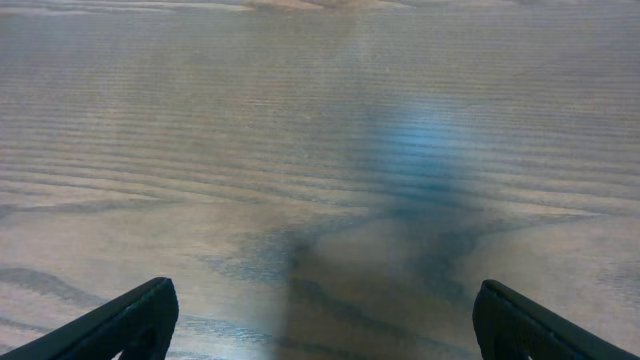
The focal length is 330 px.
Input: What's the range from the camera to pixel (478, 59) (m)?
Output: 0.24 m
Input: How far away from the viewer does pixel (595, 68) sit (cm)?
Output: 23 cm
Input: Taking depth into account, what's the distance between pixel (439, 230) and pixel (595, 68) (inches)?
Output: 7 in
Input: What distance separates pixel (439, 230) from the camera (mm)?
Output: 187 mm
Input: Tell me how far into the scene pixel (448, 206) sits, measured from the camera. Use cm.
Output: 19 cm
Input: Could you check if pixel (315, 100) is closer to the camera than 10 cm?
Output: Nope
